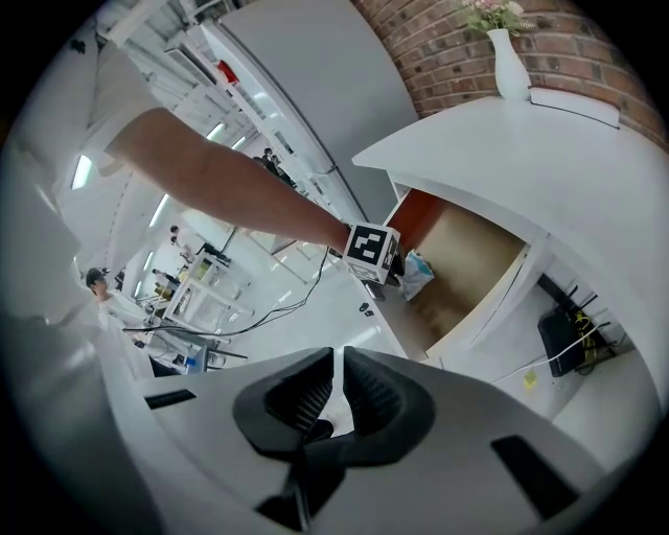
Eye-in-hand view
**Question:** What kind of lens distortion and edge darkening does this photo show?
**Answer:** It has a strong fisheye look, with curved lines and black corners around the picture.

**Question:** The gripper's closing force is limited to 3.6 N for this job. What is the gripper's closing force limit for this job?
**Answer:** The closing force is limited to 3.6 N.

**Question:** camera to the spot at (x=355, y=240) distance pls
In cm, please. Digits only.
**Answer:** 23.2

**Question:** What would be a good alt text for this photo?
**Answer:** A wide-angle view past a black gripper shows a person's arm reaching toward an open drawer in a white table.

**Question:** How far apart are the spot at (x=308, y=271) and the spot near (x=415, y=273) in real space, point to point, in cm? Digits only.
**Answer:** 125.6

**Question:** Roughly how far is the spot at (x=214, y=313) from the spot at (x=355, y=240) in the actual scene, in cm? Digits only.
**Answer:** 319.0

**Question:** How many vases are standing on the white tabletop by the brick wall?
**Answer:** One vase

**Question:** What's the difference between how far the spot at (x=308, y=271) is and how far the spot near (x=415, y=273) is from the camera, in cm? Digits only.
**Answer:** 116.0

